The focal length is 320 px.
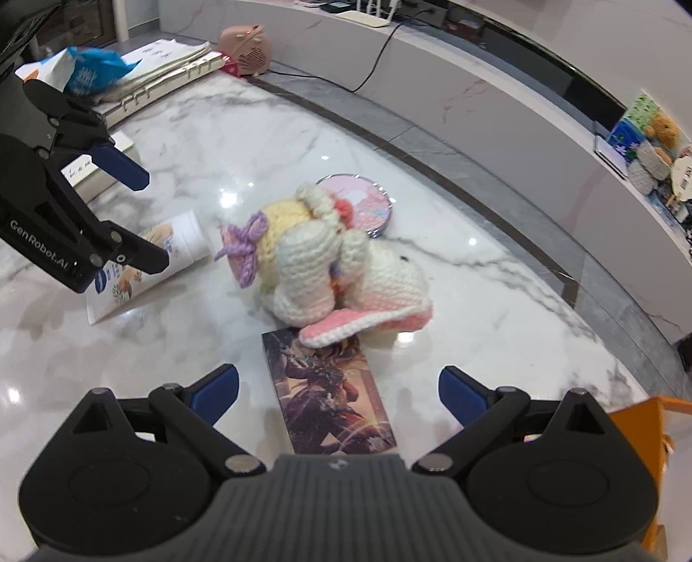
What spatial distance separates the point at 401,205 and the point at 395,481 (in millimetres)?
275

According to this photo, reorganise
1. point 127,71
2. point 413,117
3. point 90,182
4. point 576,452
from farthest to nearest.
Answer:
point 413,117 → point 127,71 → point 90,182 → point 576,452

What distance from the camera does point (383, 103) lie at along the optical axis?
45.24 inches

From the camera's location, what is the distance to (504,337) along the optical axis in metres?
0.245

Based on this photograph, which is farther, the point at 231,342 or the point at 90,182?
the point at 90,182

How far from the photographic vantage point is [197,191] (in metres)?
0.272

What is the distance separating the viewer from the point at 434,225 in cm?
29.4

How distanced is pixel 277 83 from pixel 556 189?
1136mm

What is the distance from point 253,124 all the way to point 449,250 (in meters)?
0.253

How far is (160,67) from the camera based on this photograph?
0.333 m

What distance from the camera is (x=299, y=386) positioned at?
177mm

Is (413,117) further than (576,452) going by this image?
Yes

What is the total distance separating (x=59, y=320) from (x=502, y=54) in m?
2.493

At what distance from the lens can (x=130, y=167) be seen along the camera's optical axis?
0.191 meters

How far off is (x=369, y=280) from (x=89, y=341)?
0.206 m

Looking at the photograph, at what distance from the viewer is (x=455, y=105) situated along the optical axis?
97.8 cm

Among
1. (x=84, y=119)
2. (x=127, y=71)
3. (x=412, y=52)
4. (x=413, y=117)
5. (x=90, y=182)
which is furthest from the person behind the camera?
(x=413, y=117)

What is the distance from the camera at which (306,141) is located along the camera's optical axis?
12.98 inches

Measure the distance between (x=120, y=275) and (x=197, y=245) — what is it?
0.217 ft

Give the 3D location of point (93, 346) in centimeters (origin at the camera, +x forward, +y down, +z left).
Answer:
(18.4, 4.6, 18.3)

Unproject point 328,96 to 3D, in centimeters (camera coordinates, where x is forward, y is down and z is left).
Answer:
(114.7, -72.3, 6.6)

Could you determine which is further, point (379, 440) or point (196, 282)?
point (196, 282)

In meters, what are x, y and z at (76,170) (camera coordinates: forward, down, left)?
(0.228, -0.111, 0.263)
